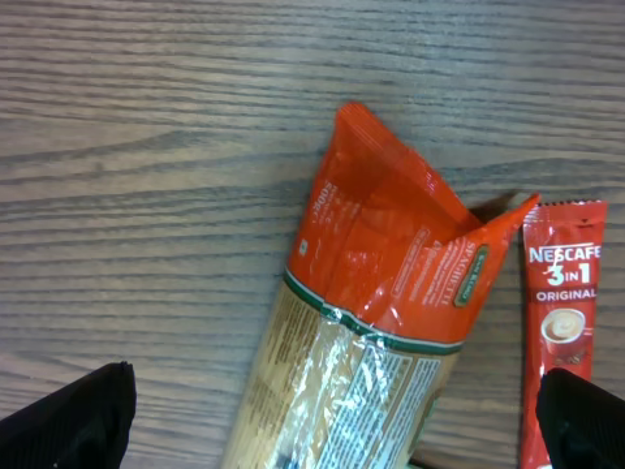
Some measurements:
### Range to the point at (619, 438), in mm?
about 66 mm

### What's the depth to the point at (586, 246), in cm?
about 16.8 cm

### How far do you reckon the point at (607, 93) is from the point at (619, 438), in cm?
about 14.7 cm

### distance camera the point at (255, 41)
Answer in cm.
about 17.3 cm

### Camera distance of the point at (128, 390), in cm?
about 9.6 cm

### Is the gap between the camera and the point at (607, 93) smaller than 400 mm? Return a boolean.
true

